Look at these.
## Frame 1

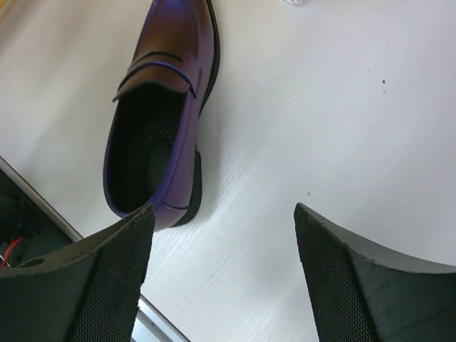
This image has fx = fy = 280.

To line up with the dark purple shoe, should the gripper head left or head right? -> left
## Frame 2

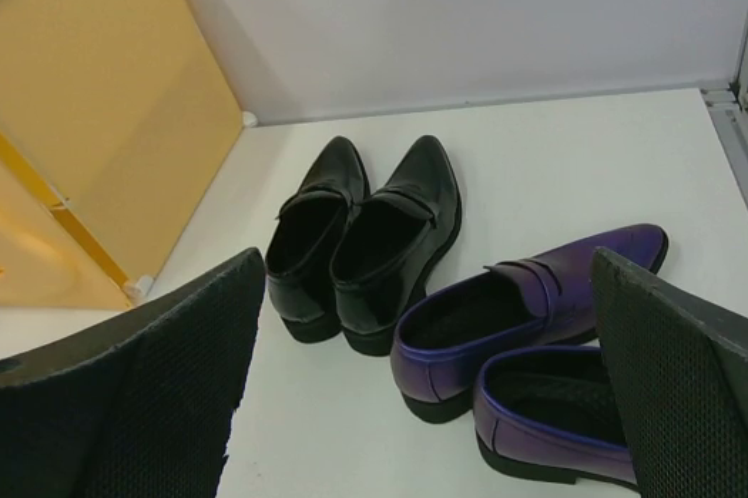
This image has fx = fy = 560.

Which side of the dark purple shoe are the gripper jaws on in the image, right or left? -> left
